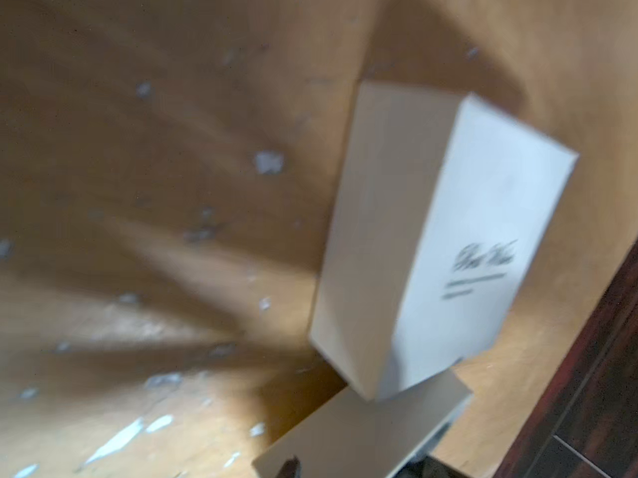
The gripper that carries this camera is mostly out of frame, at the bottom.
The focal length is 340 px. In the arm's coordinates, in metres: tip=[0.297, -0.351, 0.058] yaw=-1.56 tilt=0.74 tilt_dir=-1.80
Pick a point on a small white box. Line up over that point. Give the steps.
Small white box: at (454, 179)
Going straight down, the gripper lands at: (270, 377)
Offset right in the image ≈ 0.040 m
Offset up in the image ≈ 0.069 m
Image right, in the arm's axes = (cos(yaw), sin(yaw)) = (cos(-1.56), sin(-1.56)) = (0.011, -1.000)
Image up, in the arm's axes = (-sin(yaw), cos(yaw)) = (1.000, 0.011)
Move = offset right × image right + offset up × image up = 0.040 × (0.011, -1.000) + 0.069 × (1.000, 0.011) = (0.069, -0.039) m
New position = tip + move = (0.297, -0.351) + (0.069, -0.039) = (0.366, -0.390) m
Length of the move = √(0.069² + (-0.039)²) = 0.079 m
Lined up before moving (within 0.02 m)? 0.079 ≥ 0.02, so no
